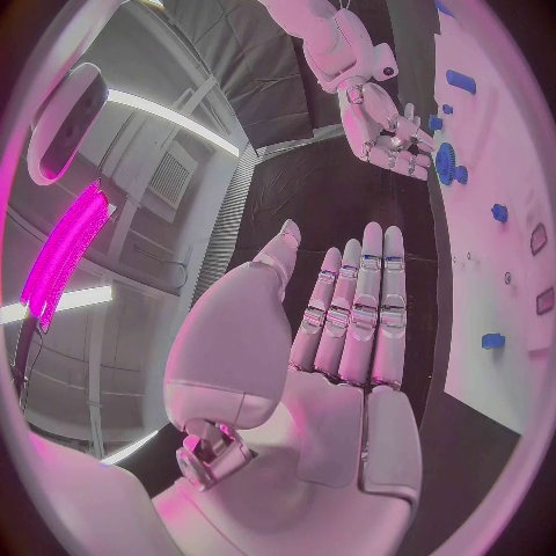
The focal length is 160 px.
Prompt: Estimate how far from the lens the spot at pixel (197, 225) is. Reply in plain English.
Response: The spot at pixel (197, 225) is at a depth of 1759 mm.

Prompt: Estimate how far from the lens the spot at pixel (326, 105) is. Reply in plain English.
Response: The spot at pixel (326, 105) is at a depth of 863 mm.

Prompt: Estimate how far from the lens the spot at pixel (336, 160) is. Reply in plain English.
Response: The spot at pixel (336, 160) is at a depth of 863 mm.

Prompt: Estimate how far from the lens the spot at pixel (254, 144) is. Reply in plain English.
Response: The spot at pixel (254, 144) is at a depth of 1207 mm.

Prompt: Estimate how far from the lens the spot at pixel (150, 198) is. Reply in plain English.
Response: The spot at pixel (150, 198) is at a depth of 1519 mm.

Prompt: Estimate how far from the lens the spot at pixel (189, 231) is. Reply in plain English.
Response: The spot at pixel (189, 231) is at a depth of 1785 mm.

